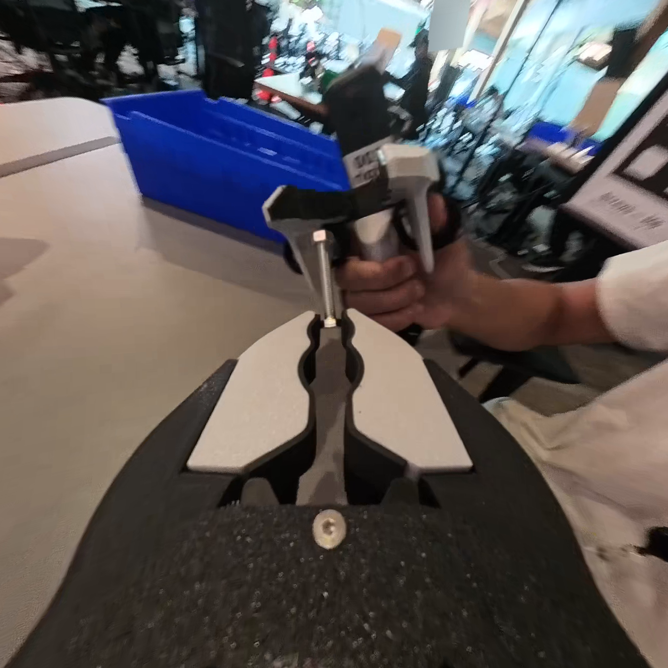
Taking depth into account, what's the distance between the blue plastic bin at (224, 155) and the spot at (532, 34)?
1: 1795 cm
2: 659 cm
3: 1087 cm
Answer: 2
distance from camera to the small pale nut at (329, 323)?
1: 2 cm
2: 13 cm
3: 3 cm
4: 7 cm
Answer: 2
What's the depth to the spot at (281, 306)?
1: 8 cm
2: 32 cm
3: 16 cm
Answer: 2
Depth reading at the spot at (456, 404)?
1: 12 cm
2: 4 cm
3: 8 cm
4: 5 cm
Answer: 3
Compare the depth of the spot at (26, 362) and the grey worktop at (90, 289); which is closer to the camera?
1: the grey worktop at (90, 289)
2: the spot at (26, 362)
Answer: 2
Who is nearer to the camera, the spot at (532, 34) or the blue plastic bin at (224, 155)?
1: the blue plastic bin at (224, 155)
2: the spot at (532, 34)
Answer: 1
